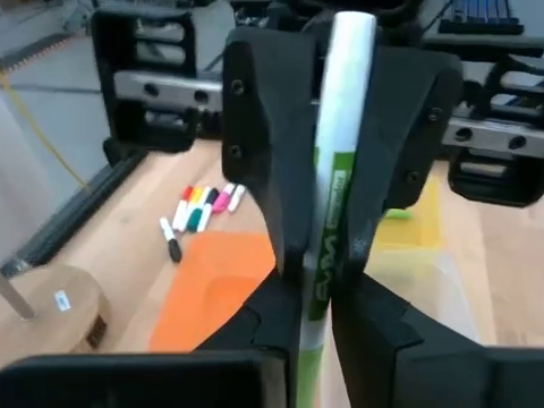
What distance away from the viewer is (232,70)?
12.7 cm

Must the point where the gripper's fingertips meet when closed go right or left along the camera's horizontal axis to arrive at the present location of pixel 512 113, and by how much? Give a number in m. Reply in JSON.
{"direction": "right", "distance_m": 0.080}

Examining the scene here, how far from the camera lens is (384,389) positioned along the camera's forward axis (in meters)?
0.062

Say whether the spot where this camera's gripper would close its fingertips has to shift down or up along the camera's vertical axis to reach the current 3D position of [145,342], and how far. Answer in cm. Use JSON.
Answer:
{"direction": "down", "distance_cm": 12.9}

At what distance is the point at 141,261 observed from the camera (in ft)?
1.573

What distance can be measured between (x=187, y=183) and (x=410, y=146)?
0.500 metres

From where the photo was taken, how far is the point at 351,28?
8.9 cm

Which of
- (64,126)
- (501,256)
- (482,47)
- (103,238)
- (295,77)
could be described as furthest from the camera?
(64,126)

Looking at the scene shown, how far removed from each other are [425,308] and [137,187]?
46.0 centimetres

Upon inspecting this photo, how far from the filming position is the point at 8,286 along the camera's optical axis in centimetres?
35.2

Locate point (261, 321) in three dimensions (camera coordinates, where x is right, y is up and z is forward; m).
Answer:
(-0.002, -0.022, 0.068)

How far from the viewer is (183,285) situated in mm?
381

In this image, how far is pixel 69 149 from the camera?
2358 millimetres

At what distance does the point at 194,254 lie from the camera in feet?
1.404

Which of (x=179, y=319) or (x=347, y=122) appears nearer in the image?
(x=347, y=122)

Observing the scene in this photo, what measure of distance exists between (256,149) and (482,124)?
0.088 m

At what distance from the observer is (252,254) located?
0.446 meters

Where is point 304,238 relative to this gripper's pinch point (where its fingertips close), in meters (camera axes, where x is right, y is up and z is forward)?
(-0.003, 0.012, -0.019)

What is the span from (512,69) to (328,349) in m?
0.307

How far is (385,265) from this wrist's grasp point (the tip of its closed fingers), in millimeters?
349

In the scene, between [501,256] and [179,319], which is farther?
[501,256]

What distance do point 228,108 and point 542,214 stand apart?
506mm

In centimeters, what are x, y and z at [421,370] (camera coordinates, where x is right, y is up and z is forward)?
(2.0, -2.3, 4.9)

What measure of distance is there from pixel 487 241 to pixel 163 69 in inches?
17.43

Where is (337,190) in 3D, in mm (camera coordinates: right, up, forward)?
(17, 3, 96)

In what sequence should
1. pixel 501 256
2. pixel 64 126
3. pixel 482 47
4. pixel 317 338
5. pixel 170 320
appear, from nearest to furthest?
pixel 317 338 < pixel 170 320 < pixel 501 256 < pixel 482 47 < pixel 64 126

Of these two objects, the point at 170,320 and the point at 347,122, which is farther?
the point at 170,320
